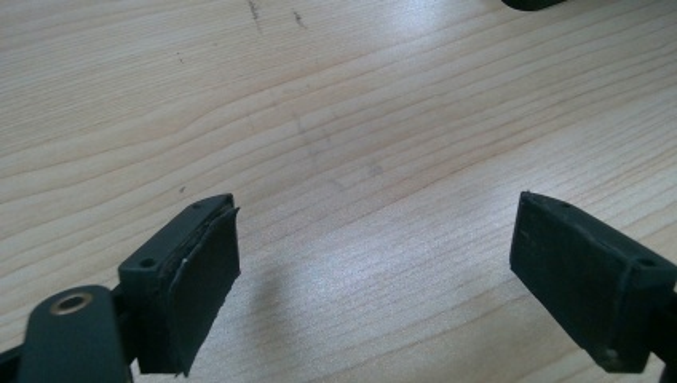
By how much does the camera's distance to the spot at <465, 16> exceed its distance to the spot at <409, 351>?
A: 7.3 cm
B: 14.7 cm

A

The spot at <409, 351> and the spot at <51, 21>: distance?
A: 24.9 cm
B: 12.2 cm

A

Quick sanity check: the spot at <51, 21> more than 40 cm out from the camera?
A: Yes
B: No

B

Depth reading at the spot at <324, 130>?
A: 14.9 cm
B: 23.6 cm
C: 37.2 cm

A

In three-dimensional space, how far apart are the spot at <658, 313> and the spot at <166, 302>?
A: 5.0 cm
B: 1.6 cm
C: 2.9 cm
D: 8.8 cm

D

